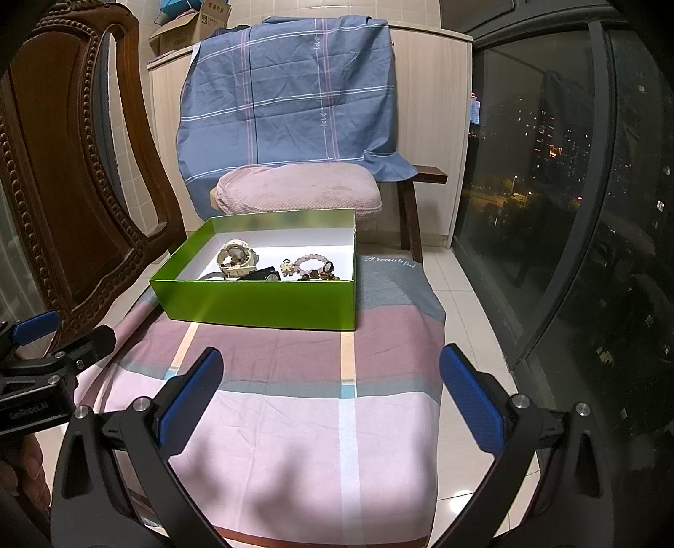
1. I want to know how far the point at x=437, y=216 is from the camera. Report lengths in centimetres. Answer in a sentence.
The camera is separated from the point at x=437, y=216 by 119.4cm.
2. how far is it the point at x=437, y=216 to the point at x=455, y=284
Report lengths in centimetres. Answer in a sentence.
As the crow flies, the point at x=437, y=216 to the point at x=455, y=284 is 35.6cm.
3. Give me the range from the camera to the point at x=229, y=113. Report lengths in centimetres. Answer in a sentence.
The estimated depth of the point at x=229, y=113 from the camera is 88.1cm.
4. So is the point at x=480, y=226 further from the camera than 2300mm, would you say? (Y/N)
N.
